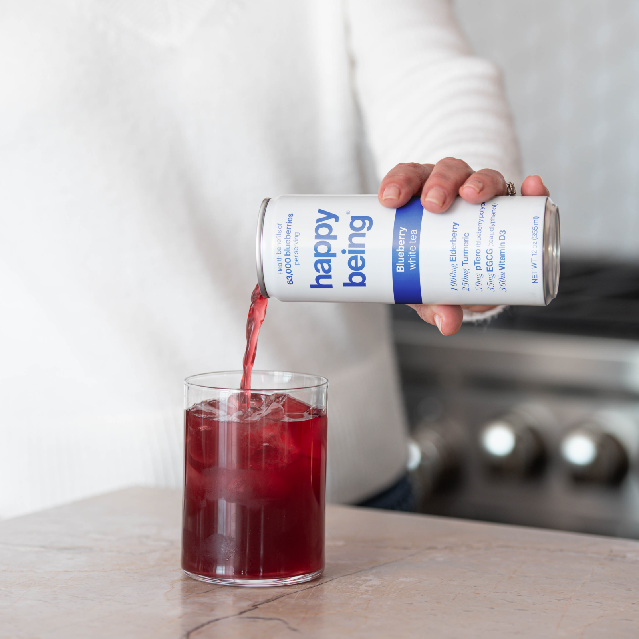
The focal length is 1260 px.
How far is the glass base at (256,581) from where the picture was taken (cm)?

65.0 centimeters

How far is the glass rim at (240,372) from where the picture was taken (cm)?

69.9 centimeters

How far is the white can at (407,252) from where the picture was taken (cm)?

64.6 centimeters

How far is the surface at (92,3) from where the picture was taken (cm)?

86.9 centimeters

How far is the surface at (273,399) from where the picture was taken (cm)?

65.0 centimeters

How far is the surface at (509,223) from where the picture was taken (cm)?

63.3 centimeters

